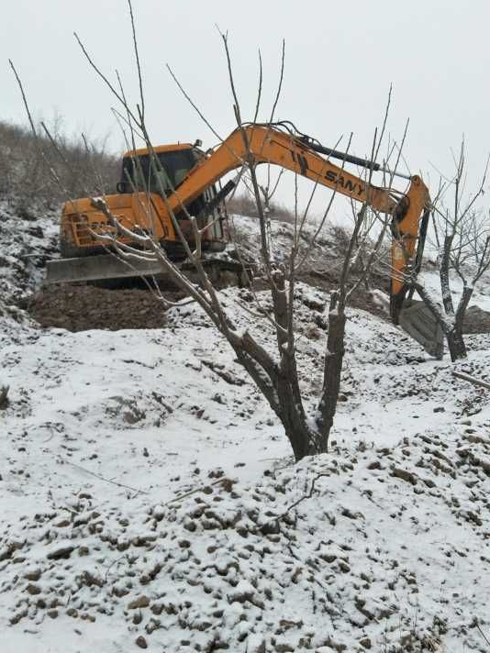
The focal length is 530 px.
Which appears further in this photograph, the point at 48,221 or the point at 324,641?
the point at 48,221

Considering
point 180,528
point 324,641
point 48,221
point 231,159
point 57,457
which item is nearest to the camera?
point 324,641

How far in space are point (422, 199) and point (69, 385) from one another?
6.62m

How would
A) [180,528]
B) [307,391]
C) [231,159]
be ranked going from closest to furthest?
[180,528], [307,391], [231,159]

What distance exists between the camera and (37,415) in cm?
513

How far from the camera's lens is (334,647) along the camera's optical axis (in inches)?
101

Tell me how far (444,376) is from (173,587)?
21.2 feet

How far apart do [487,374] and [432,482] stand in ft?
14.3

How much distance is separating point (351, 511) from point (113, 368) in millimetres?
3696

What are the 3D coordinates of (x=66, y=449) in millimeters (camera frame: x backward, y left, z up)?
(-4700, 1586, -1091)

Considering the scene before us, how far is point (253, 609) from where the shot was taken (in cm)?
268

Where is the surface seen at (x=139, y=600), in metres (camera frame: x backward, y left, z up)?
(-2.72, 0.53, -1.37)

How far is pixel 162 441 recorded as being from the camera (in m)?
5.27

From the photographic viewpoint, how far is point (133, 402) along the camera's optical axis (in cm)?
573

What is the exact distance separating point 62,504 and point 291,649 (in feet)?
6.29

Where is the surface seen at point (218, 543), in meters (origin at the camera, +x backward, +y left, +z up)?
(-3.10, 0.15, -1.23)

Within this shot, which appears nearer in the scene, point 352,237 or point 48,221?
point 352,237

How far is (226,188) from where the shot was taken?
8.41 m

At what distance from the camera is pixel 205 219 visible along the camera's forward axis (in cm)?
1064

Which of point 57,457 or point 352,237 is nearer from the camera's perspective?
point 352,237

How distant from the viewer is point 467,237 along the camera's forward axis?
10850mm

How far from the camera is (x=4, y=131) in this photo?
1900cm

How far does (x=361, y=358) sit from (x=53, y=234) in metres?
8.26
